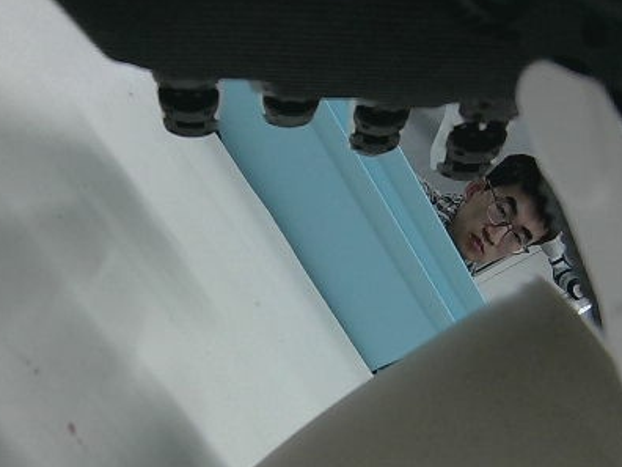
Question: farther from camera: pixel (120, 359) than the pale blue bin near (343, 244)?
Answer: no

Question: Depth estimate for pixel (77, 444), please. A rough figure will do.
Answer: 0.16 metres

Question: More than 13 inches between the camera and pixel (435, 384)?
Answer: no

